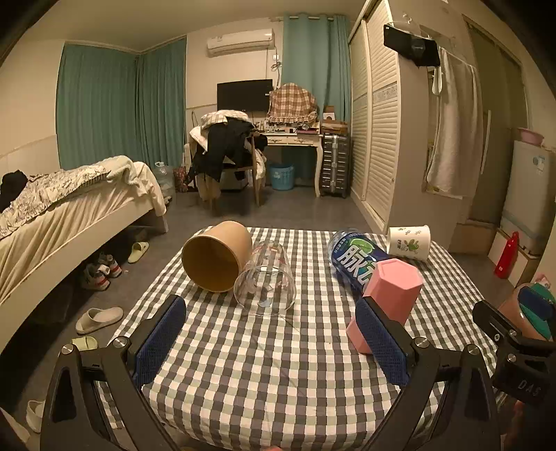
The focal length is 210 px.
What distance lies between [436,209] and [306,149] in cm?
170.8

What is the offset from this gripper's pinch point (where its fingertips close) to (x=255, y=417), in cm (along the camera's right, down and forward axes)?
(-1.3, 12.5, 0.8)

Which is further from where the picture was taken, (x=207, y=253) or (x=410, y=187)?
(x=410, y=187)

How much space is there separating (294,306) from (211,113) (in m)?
1.712

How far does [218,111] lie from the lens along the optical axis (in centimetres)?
149.8

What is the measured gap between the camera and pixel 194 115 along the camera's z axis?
2577mm

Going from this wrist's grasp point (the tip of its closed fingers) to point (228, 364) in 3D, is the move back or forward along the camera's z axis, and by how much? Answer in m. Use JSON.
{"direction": "forward", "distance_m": 0.061}

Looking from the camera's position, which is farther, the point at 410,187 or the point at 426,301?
the point at 410,187

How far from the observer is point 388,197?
4.292 feet

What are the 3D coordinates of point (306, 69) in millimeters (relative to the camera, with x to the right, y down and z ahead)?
(447, -2105, 2046)

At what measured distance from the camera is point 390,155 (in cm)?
126.3

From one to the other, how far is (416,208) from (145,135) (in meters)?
3.797

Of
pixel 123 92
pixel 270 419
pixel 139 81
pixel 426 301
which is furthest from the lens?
pixel 139 81

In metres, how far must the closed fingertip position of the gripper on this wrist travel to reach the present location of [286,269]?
0.132

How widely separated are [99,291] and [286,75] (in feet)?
9.594

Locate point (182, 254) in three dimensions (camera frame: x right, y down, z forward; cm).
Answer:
(-12.3, 2.4, 28.2)

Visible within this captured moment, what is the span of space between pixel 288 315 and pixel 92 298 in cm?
125.5

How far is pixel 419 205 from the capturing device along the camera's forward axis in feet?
3.711

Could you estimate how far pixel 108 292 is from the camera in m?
0.944

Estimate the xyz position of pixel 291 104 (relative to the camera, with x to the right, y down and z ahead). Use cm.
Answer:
(24.3, -158.4, 219.4)

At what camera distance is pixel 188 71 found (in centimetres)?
225.8

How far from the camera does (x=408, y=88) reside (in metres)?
0.815

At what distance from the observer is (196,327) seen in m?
0.236

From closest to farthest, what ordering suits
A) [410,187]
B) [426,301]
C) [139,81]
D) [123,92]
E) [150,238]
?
[426,301] → [410,187] → [150,238] → [123,92] → [139,81]

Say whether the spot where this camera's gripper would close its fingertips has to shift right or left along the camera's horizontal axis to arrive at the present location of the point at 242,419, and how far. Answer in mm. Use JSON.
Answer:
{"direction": "left", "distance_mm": 25}

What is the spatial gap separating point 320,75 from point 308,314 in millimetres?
2828

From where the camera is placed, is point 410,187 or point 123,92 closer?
point 410,187
